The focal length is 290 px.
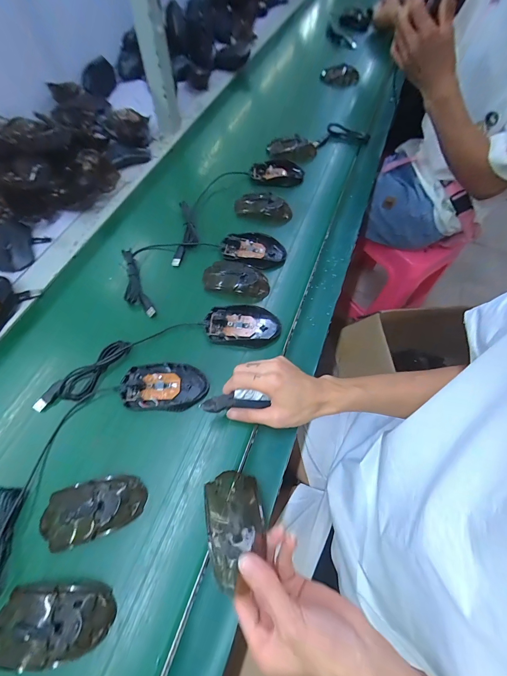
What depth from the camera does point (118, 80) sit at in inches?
31.03

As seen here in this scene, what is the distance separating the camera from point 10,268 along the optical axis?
0.48 metres

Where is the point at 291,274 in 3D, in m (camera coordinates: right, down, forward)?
(0.067, -0.112, 0.507)

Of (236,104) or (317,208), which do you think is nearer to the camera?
(317,208)

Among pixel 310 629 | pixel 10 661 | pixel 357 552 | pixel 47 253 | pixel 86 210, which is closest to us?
pixel 310 629

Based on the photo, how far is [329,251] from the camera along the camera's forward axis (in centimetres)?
52.4

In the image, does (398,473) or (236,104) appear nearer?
(398,473)

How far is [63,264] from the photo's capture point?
1.607 feet

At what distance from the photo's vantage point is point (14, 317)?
44.3 centimetres

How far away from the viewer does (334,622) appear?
9.65 inches

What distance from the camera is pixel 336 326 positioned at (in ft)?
4.46

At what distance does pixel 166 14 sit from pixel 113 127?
1.378 ft

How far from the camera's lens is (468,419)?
279mm

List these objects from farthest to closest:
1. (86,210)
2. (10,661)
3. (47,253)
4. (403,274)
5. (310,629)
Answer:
(403,274) → (86,210) → (47,253) → (10,661) → (310,629)

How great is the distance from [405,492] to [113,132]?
85.1 centimetres

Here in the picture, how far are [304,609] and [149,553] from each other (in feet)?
0.58

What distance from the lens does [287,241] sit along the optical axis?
0.56 metres

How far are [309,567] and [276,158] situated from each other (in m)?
0.79

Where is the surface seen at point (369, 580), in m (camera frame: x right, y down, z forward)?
(0.168, 0.351, 0.415)

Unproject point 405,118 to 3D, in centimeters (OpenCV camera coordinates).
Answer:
(37.5, -54.2, 70.9)

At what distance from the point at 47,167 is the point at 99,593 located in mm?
676

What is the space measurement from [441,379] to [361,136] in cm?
61.0
